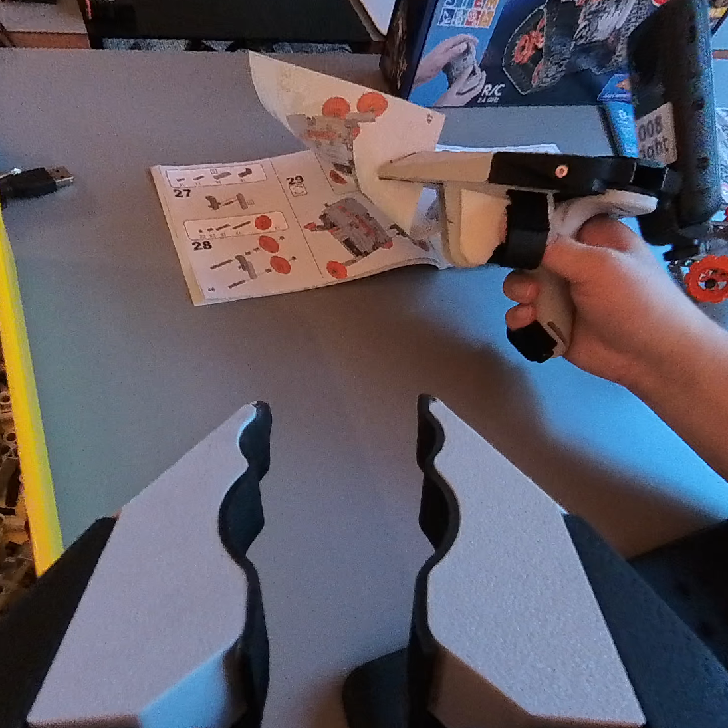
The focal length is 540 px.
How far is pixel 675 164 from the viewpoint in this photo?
1.079ft

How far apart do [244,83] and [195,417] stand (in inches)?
12.56

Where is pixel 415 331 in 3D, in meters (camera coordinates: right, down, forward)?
(0.035, -0.017, 0.380)

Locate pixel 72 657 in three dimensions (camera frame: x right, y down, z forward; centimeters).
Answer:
(-3.8, 3.9, 6.3)

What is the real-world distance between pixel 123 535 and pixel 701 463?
1.323 ft

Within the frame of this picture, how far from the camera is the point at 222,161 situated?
42.8cm

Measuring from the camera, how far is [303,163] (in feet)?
1.444

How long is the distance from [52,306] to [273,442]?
0.510ft

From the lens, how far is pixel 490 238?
32.5 centimetres

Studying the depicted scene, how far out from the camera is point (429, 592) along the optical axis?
7.4 cm

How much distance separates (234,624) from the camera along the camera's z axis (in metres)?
0.068

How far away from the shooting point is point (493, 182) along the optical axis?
312 mm

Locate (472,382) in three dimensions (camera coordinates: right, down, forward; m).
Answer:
(0.072, 0.017, 0.366)

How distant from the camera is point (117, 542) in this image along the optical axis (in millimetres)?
83

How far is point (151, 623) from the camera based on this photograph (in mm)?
68
